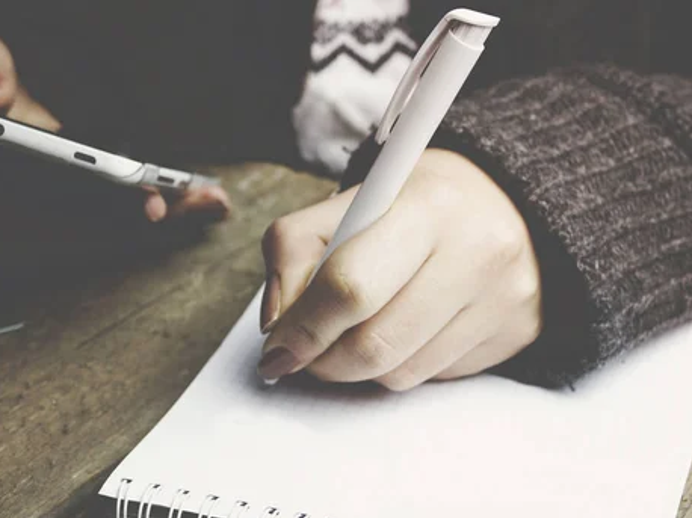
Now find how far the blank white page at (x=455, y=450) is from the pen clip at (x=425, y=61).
11.0 cm
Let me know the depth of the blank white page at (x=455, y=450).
35.5 cm
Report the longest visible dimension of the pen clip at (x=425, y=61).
4.1 cm
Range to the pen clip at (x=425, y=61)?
31.9 cm
